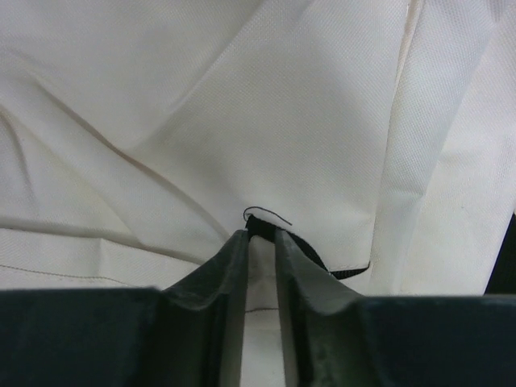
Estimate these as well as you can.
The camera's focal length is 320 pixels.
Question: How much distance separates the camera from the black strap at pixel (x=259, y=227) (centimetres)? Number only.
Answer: 15.6

